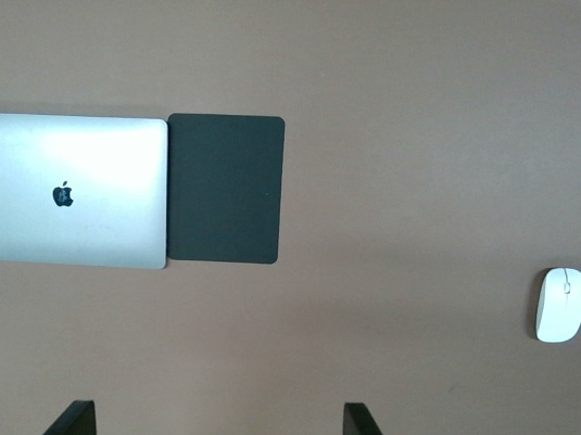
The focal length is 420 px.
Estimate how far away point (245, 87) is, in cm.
57.6
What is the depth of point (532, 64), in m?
0.562
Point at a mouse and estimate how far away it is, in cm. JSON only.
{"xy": [558, 305], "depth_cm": 59.8}
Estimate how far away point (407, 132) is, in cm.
58.2
